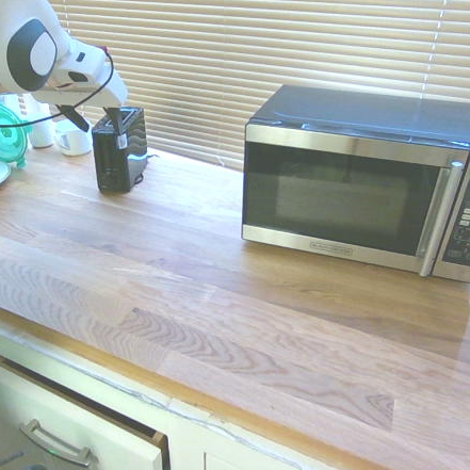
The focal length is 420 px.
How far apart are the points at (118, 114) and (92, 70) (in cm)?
14.5
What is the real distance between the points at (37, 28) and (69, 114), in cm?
26.5
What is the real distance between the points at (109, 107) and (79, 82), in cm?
8.2
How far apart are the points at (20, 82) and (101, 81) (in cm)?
15.1
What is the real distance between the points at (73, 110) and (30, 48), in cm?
26.4
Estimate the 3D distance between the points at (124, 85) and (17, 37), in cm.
21.3
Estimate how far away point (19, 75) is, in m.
0.602
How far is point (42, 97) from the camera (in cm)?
82.6
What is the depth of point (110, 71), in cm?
74.3
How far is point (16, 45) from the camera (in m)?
0.588
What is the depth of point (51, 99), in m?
0.824
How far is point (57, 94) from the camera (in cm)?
80.4
